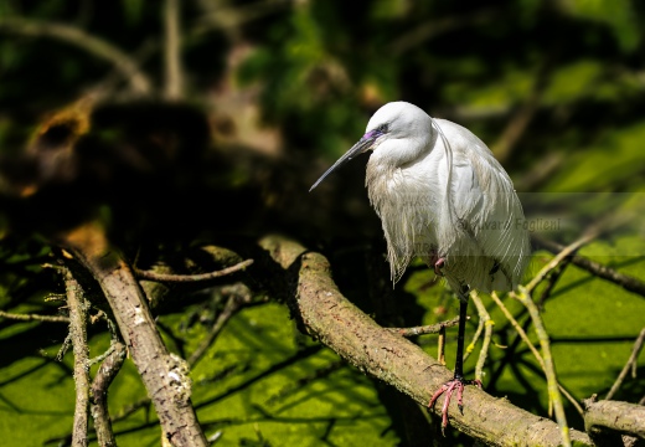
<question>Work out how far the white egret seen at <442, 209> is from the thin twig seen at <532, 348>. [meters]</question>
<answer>~0.19 m</answer>
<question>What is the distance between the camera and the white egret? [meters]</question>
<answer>~1.32 m</answer>
